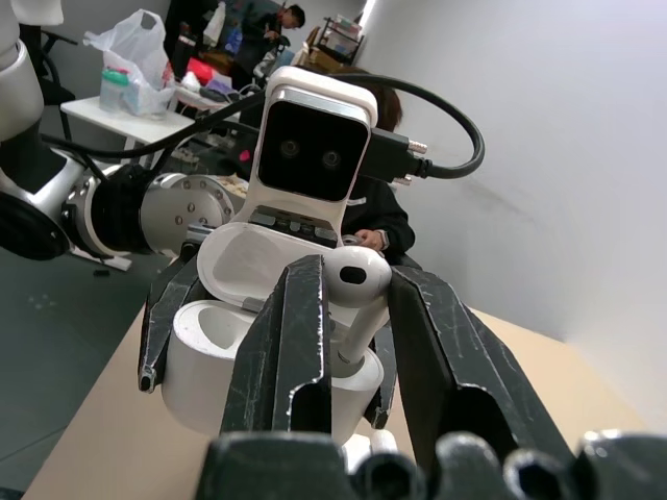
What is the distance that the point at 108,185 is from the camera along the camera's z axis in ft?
0.88

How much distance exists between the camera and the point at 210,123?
0.24 metres

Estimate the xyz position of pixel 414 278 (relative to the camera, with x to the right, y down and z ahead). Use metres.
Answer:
(0.018, 0.006, 0.087)

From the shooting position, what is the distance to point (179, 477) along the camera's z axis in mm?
260

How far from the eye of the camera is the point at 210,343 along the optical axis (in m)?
0.09

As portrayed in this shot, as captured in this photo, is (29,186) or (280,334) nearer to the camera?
(280,334)

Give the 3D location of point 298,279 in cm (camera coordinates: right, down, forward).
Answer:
(-0.6, 0.6, 8.3)

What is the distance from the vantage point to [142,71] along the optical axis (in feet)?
4.57

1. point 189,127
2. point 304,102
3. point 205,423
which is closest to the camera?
point 205,423

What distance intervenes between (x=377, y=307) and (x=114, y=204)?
229 mm

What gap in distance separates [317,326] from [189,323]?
0.146 feet

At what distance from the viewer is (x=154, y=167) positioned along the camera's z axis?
0.27m

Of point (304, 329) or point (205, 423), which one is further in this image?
point (205, 423)

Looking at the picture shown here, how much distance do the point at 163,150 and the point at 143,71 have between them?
1.37 m

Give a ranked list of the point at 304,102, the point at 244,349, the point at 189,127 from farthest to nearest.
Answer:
the point at 189,127 → the point at 304,102 → the point at 244,349

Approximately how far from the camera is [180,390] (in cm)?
9.4

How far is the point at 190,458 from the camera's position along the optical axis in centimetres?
27.6

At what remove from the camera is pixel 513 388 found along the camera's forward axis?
6.1cm

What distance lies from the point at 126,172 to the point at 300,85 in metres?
0.17

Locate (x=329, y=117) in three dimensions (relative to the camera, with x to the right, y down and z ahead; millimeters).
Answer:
(0, -47, 147)

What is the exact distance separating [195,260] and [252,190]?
4.5cm

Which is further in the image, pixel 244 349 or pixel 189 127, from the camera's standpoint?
pixel 189 127

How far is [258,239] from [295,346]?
8.2 centimetres
